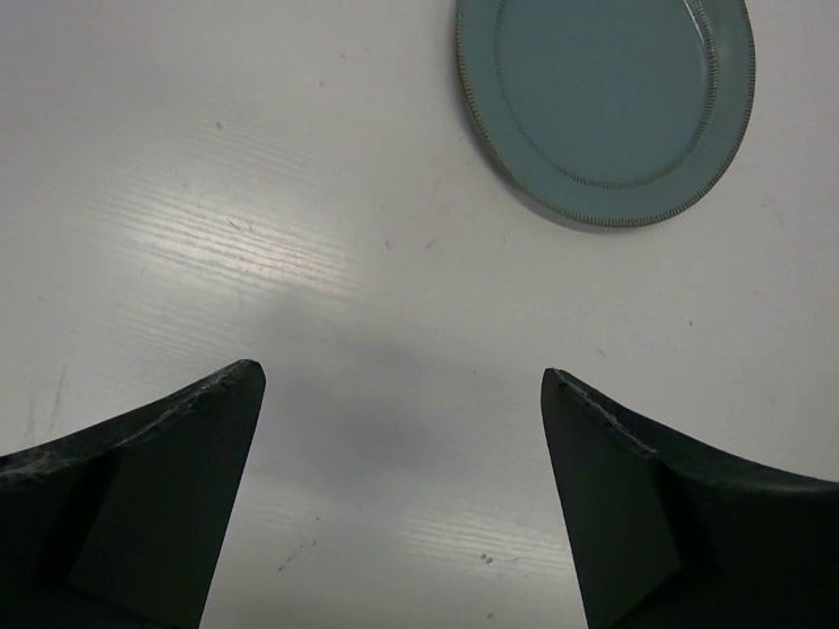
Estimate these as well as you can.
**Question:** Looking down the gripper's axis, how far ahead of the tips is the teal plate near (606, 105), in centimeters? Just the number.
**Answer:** 24.1

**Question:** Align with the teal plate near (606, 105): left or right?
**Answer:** right

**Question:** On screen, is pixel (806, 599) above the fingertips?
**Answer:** no

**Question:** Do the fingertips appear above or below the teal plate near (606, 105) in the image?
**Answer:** below

